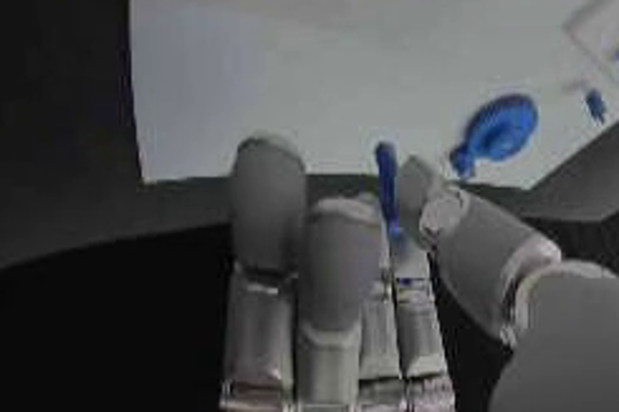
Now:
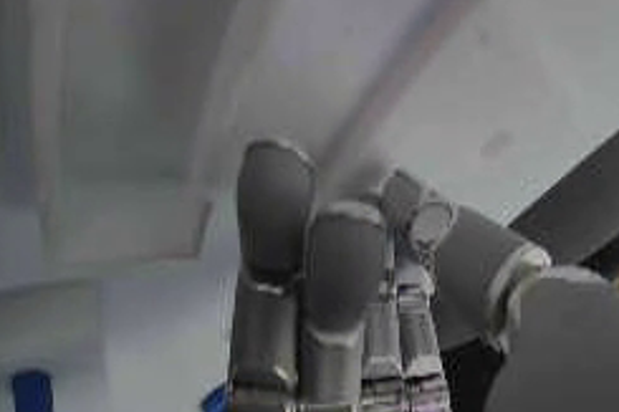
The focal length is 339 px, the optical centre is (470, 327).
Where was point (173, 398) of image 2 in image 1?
[472, 79]
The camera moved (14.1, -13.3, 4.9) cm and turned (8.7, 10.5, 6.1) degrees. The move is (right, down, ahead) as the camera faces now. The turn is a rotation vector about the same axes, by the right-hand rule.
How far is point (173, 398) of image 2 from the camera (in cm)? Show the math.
Same point in image 1: (472, 79)
Lens distortion: too large to triangulate
Estimated depth ≈ 16.5 cm
